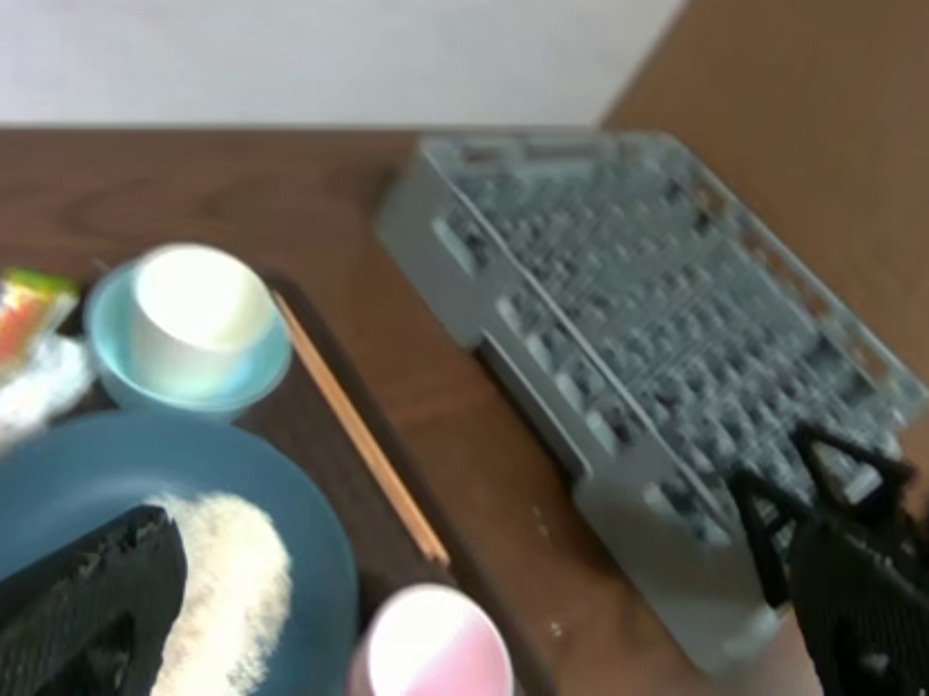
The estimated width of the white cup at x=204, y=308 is 75 mm.
